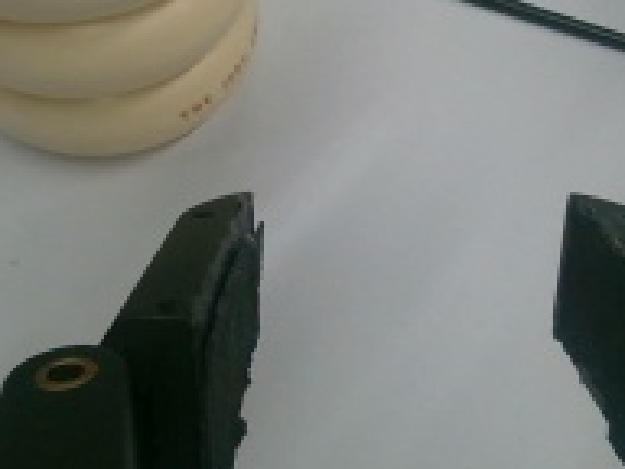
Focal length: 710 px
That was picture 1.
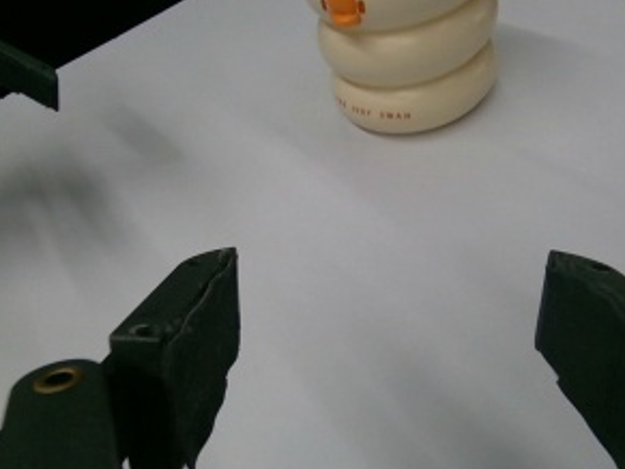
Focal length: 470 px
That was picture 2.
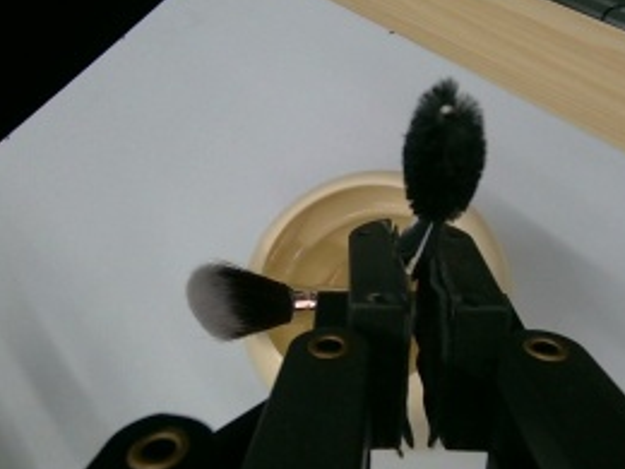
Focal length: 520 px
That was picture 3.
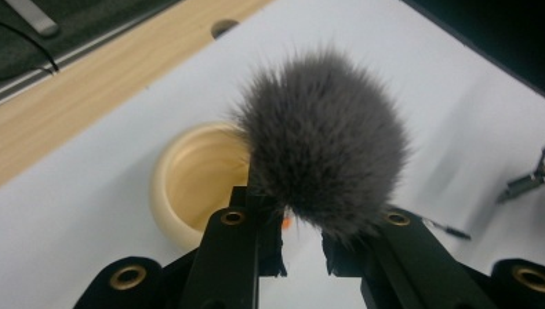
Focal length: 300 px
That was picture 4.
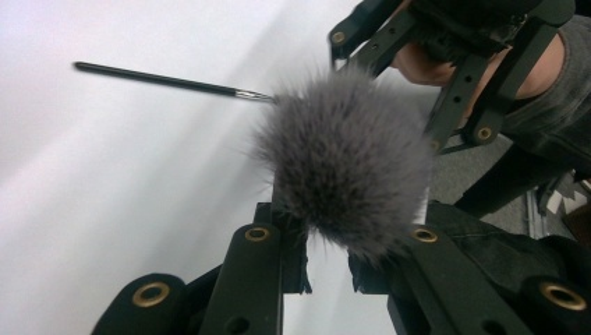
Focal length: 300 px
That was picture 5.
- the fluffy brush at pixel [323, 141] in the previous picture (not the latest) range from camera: 0.069 metres
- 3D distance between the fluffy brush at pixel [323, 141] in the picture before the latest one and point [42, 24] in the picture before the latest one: 1.439 metres
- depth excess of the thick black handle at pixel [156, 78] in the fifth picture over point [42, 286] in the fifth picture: 0.073 metres
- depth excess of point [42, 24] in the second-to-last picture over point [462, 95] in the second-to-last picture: 0.688 metres
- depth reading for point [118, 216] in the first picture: 0.231 metres
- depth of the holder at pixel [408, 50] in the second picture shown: 0.234 metres
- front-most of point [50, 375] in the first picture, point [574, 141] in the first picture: point [50, 375] in the first picture
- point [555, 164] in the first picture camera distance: 0.250 metres
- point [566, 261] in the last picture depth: 0.315 metres
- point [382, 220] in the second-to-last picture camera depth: 0.075 metres
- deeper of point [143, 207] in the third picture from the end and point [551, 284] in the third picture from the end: point [143, 207] in the third picture from the end
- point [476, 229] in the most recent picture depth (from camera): 0.334 metres
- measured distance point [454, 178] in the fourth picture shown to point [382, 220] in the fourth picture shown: 0.342 metres
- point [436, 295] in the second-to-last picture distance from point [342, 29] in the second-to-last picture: 0.436 metres
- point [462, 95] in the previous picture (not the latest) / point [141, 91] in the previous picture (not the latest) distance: 0.421 metres
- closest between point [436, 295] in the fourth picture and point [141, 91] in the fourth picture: point [436, 295] in the fourth picture
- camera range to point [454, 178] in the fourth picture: 0.358 metres
